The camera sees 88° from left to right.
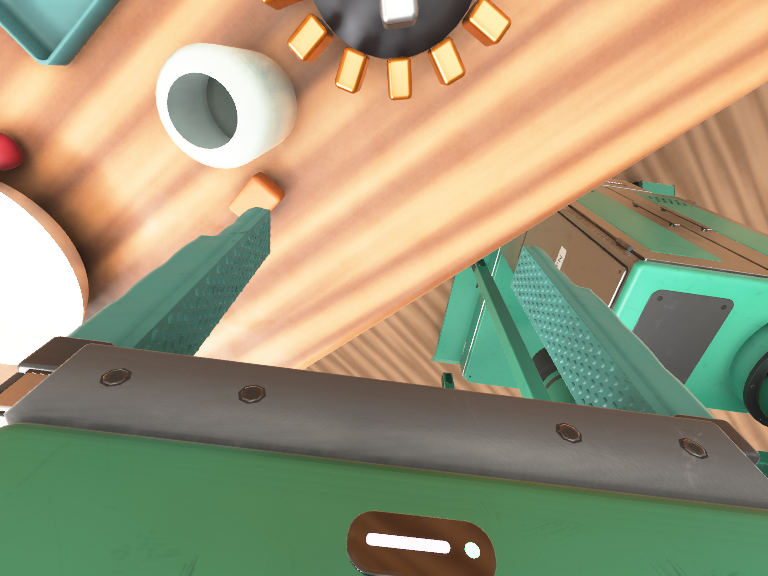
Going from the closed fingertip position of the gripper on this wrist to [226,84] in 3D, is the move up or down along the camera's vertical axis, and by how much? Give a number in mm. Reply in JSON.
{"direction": "up", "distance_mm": 93}

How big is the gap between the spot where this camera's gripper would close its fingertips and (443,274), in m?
0.168

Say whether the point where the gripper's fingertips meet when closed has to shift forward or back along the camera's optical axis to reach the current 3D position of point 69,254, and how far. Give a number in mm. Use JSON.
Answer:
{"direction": "forward", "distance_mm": 122}

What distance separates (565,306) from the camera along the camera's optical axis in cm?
15.2

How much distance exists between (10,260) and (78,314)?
3.02 inches

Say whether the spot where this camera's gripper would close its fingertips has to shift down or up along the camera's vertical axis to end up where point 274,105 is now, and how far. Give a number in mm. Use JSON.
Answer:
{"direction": "up", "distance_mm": 94}

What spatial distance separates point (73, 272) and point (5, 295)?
12.8 cm

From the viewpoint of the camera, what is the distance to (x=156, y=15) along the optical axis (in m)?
0.280

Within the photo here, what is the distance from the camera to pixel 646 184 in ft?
3.558

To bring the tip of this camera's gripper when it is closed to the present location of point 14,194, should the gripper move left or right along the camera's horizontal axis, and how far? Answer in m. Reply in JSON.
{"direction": "left", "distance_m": 0.295}

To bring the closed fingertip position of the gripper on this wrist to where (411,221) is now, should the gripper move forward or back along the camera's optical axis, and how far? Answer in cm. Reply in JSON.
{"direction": "forward", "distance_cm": 13.8}

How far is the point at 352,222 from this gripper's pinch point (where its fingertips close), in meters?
0.148

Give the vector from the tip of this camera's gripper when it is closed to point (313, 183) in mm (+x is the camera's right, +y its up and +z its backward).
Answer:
(-65, 67, -125)

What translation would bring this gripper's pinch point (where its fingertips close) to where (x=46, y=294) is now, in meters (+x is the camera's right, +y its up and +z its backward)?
(-0.332, -0.027, -0.177)

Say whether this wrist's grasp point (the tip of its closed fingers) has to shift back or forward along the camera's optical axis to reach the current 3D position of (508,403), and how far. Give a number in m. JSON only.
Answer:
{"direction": "back", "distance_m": 0.129}

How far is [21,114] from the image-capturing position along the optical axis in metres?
0.314

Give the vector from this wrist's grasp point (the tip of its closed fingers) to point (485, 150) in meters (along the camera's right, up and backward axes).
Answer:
(0.075, 0.089, -0.108)

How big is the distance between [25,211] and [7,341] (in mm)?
167

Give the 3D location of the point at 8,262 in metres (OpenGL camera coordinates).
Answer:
(-0.348, 0.024, -0.369)

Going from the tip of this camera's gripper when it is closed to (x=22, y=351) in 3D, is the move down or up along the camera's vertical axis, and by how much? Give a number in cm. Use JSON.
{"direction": "down", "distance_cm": 8.1}
